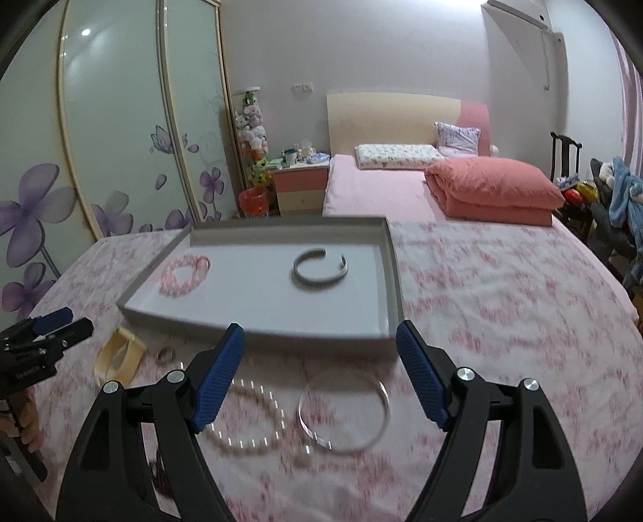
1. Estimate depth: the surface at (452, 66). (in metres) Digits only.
1.407
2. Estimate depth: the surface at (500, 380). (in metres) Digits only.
0.153
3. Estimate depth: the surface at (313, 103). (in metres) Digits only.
1.791
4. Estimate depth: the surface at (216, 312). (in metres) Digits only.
0.255
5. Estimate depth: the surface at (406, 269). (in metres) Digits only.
0.290
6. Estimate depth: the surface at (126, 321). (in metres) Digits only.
0.247
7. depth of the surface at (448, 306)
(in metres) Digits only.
0.233
